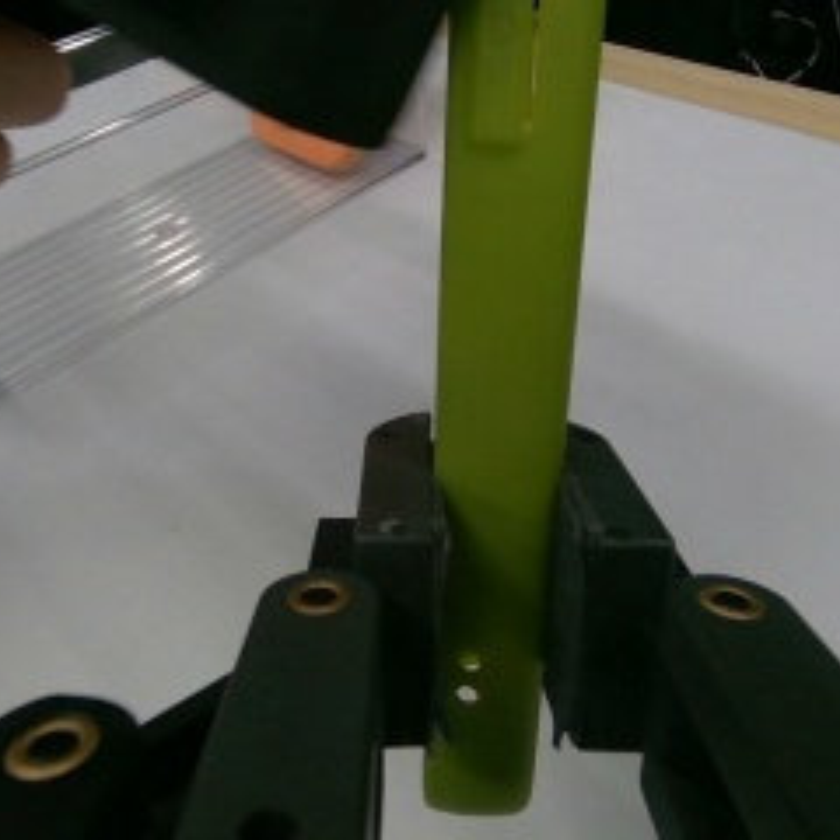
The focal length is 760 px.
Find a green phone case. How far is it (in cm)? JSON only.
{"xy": [509, 351], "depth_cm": 8.2}
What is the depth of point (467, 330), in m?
0.08
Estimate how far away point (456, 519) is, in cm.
8.7
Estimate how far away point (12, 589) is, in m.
0.22
